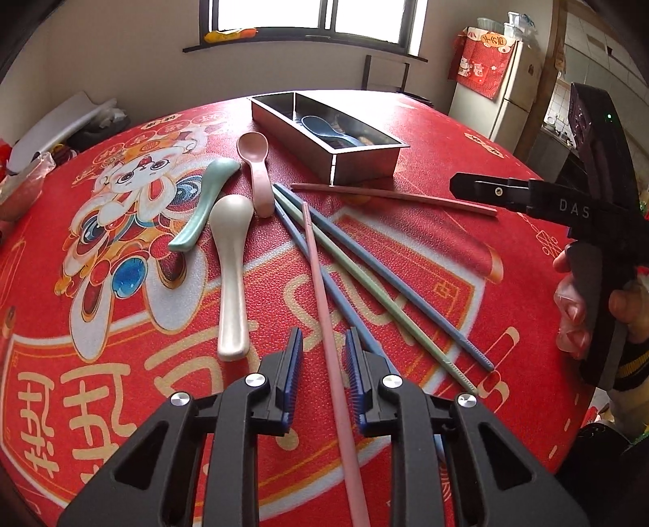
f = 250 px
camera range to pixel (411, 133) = 0.371 meters.
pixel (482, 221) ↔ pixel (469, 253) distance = 0.065 meters.
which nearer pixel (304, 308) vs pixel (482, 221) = Pixel (304, 308).
